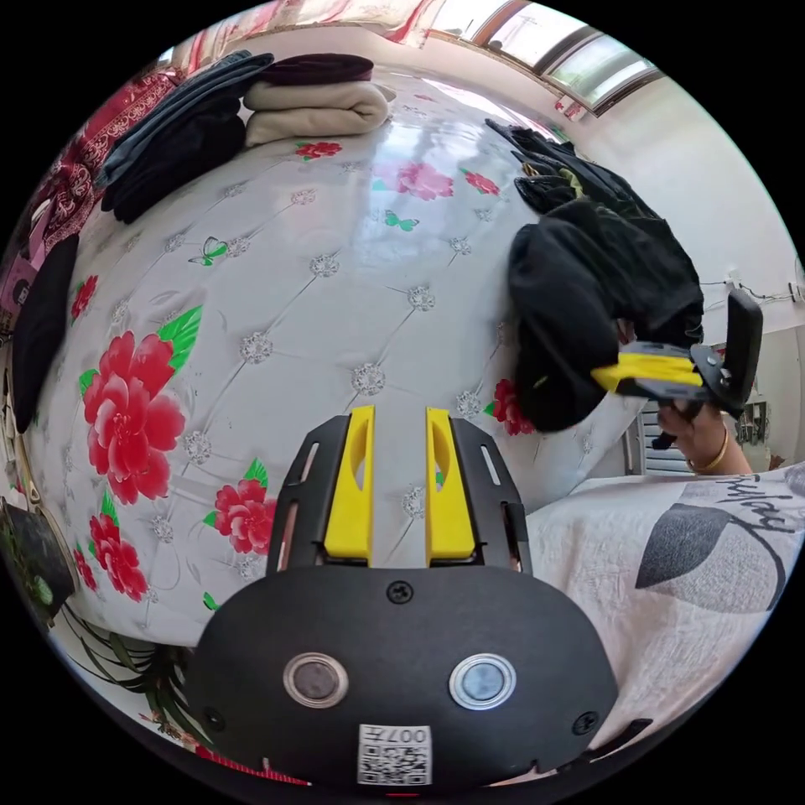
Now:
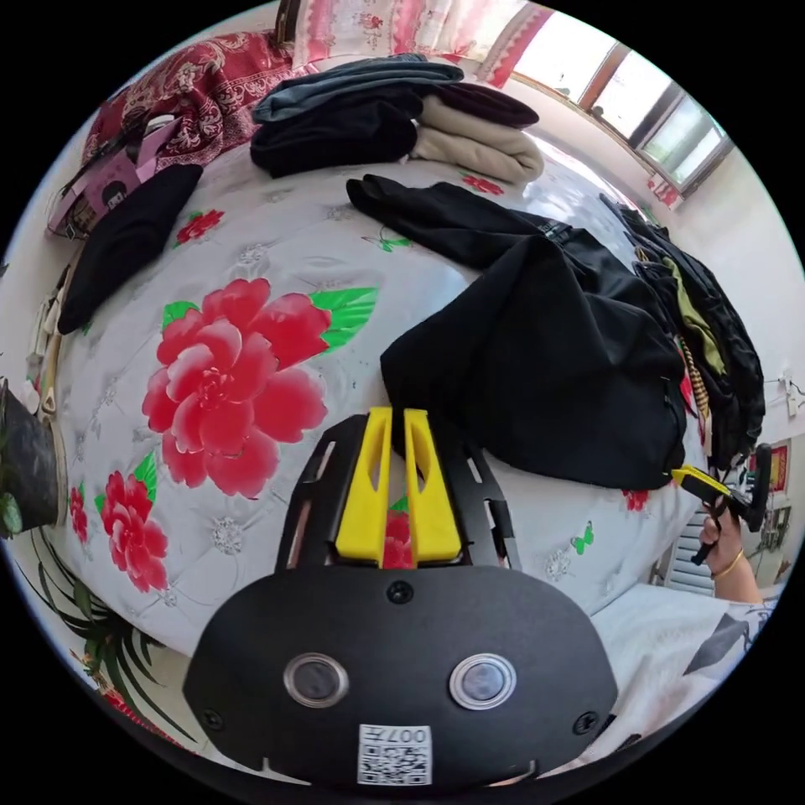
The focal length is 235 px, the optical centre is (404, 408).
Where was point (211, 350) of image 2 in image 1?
[113, 401]
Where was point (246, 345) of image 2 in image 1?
[130, 389]
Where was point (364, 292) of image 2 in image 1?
[192, 313]
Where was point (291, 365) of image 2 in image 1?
[157, 393]
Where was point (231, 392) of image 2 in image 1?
[131, 427]
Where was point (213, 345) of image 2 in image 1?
[113, 397]
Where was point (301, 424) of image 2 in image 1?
[173, 434]
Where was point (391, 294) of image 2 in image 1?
[210, 306]
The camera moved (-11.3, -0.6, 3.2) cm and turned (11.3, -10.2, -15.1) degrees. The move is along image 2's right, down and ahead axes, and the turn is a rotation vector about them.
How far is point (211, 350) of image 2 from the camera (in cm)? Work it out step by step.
Match in image 1: (113, 401)
Lens distortion: too large to triangulate
Estimated depth: about 14.8 cm
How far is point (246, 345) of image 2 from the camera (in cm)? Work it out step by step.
Match in image 1: (130, 389)
Lens distortion: too large to triangulate
Estimated depth: about 15.4 cm
